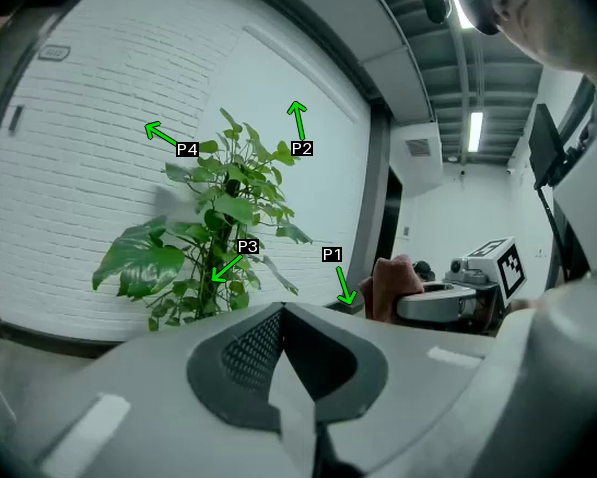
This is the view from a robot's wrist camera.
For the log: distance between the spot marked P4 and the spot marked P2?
1.161 m
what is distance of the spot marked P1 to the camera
2.243 m
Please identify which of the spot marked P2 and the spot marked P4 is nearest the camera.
the spot marked P4
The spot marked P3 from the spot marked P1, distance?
2.037 m
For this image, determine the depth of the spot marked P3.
0.674 m
